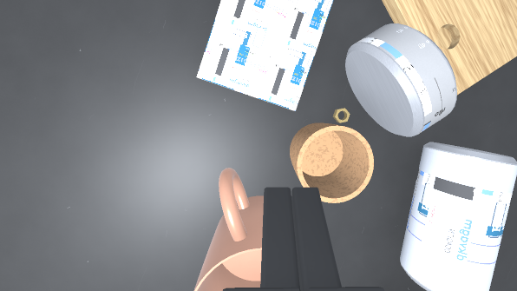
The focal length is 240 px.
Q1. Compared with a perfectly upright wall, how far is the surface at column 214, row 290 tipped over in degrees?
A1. 2°.

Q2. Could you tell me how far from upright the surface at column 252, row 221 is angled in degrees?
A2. 1°.

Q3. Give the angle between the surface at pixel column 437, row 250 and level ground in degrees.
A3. 52°.

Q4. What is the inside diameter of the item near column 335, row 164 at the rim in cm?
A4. 5.2 cm.

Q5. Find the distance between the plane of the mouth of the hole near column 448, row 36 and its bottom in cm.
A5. 1.0 cm.

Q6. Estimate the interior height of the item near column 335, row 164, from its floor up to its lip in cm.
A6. 5.0 cm.

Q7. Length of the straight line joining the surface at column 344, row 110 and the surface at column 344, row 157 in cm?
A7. 4.4 cm.

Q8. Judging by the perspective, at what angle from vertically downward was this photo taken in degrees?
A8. 10°.

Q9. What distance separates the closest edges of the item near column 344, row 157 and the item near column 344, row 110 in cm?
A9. 0.6 cm.

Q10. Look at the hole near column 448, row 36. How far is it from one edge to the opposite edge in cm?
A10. 2.2 cm.

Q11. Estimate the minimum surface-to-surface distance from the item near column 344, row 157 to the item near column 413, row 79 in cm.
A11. 2.8 cm.

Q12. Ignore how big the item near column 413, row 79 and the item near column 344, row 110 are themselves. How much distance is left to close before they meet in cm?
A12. 1.4 cm.

